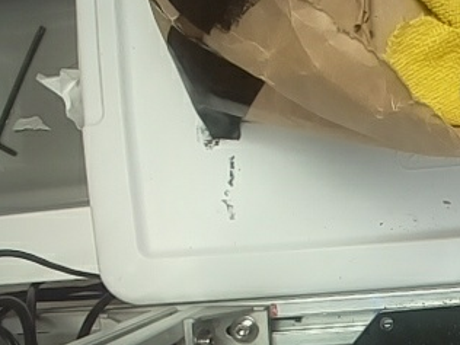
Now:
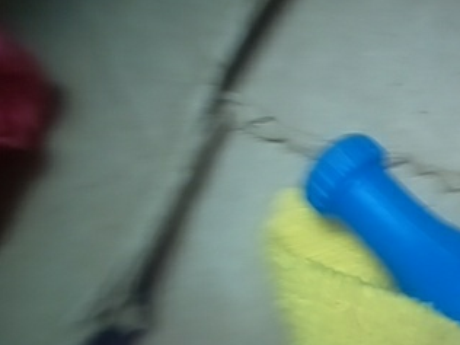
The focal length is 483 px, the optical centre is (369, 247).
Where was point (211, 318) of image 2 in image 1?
[393, 20]
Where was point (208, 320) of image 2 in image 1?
[392, 22]
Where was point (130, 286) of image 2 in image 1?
[359, 19]
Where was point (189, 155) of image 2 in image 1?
out of view
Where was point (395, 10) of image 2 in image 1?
out of view
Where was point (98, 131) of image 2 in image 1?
out of view
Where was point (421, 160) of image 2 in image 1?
out of view
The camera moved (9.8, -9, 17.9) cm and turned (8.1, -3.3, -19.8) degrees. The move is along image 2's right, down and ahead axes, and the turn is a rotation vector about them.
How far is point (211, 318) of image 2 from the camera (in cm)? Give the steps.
Match in image 1: (393, 20)
Lens distortion: small
Corrected for the turn = (393, 20) rotated by (-8.1, 3.3, 19.8) degrees = (480, 121)
Disparity in x = 480 - 211 = 269 px
Pixels from centre = 480 - 369 = 111 px
Depth = (focal length * move right - pixels from centre * move ahead) / disparity = (483 * 9.8 - 111 * 17.9) / 269 = (4733.4 - 1986.9) / 269 = 2746.5 / 269 = 10.2 cm
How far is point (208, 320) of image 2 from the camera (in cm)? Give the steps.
Match in image 1: (392, 22)
Lens distortion: small
Corrected for the turn = (392, 22) rotated by (-8.1, 3.3, 19.8) degrees = (478, 122)
Disparity in x = 478 - 208 = 270 px
Pixels from centre = 478 - 369 = 109 px
Depth = (focal length * move right - pixels from centre * move ahead) / disparity = (483 * 9.8 - 109 * 17.9) / 270 = (4733.4 - 1951.1) / 270 = 2782.3 / 270 = 10.3 cm
